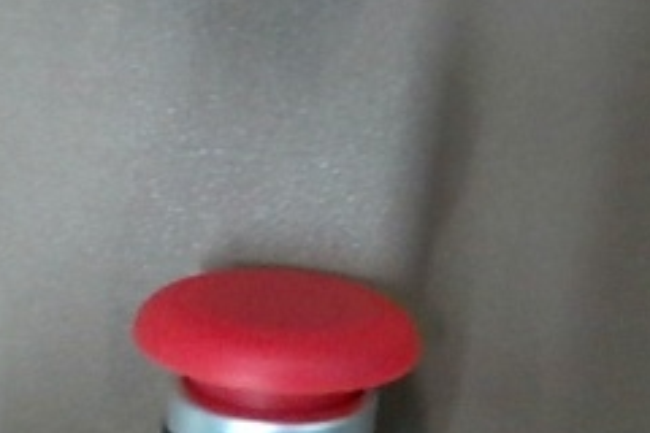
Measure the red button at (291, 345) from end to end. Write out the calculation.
True size ≈ 3.6 cm
Endpoints: (139, 345), (418, 345)
Size in pixels = 418 - 139 = 279 px
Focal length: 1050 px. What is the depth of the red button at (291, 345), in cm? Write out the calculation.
Distance = focal length * true size / size in pixels = 1050 * 3.6 / 279 = 13.5 cm
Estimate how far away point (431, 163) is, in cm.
16.1
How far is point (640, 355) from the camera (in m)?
0.161
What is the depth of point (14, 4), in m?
0.161
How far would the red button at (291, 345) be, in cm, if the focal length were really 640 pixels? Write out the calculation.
Distance = focal length * true size / size in pixels = 640 * 3.6 / 279 = 8.3 cm
